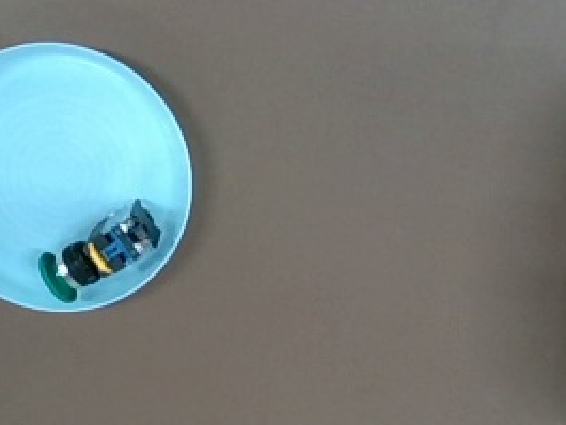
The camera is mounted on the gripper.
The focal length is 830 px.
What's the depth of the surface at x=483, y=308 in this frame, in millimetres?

584

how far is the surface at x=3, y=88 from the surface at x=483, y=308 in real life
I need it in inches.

14.1

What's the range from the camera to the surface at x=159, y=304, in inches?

22.9

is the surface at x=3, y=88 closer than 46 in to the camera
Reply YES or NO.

YES.

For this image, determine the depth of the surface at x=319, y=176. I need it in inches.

21.9

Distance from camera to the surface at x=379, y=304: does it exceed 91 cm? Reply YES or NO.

NO.

